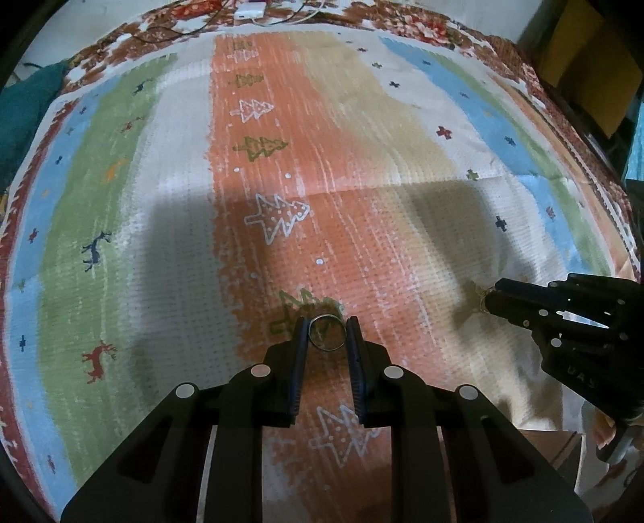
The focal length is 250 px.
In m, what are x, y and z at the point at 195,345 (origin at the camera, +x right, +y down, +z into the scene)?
(-0.073, 0.044, 0.119)

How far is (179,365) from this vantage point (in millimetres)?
112

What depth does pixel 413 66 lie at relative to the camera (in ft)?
0.99

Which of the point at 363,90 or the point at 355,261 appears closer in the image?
the point at 355,261

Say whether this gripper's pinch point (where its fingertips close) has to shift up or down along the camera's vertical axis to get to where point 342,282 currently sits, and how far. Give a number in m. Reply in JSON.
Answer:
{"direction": "up", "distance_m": 0.025}

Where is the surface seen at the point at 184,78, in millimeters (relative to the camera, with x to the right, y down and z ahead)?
(-183, -241, 209)

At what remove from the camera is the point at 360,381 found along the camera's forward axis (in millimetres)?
75

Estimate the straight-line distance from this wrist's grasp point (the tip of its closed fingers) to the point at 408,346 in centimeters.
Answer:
5.2

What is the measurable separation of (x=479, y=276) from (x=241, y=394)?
177mm

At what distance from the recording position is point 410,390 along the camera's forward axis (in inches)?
2.64

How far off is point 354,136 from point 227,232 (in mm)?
138

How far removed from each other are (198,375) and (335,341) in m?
0.08

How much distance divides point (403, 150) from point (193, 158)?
0.596ft

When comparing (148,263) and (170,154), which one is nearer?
(148,263)

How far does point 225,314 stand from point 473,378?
164 millimetres

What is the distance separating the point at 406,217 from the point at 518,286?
3.85 inches

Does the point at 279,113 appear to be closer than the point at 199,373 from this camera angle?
No

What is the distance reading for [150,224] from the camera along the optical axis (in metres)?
0.14

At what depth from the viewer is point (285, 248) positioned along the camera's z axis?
0.489 ft

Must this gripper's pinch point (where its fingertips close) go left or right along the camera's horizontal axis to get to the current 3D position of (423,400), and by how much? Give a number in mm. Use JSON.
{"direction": "right", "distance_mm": 29}

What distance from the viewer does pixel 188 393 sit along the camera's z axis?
0.201 feet

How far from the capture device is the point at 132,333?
0.11 m

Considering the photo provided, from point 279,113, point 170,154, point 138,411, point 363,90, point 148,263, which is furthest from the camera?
point 363,90

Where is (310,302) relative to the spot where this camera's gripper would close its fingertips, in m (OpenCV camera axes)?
(-0.008, -0.014, 0.009)

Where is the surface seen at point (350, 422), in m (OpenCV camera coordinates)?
(0.013, 0.086, 0.116)

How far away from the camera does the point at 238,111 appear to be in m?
0.19

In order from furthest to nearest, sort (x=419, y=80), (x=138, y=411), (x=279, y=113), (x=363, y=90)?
(x=419, y=80) > (x=363, y=90) > (x=279, y=113) > (x=138, y=411)
